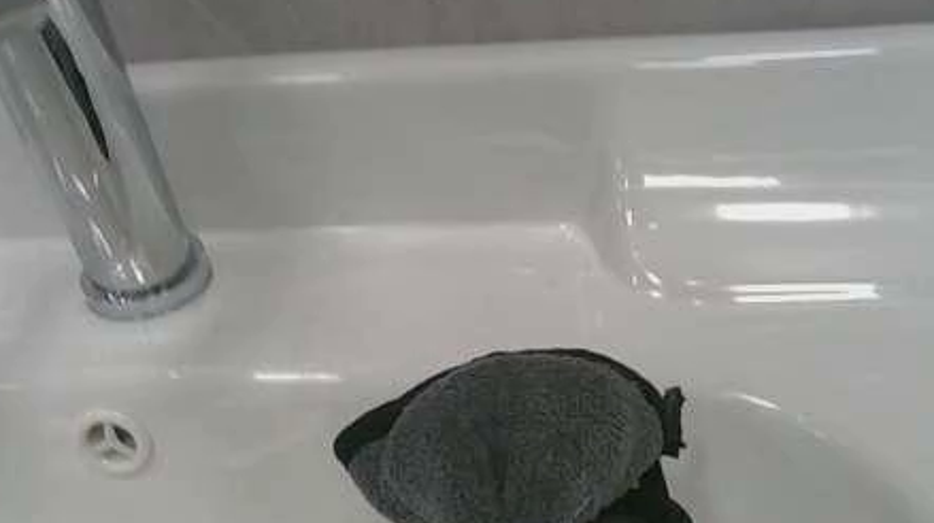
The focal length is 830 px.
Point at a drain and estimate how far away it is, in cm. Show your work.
Location: (118, 445)
Endpoints: (79, 443), (152, 443)
Size in pixels = 152 - 79 = 73 px
Actual size ≈ 2.7 cm
Depth = focal length · actual size / size in pixels = 830 · 2.7 / 73 = 30.7 cm
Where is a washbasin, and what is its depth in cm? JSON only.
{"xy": [864, 237], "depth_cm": 29.6}
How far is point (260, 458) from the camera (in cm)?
29.6
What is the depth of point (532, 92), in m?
0.315
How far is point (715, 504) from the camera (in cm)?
24.1
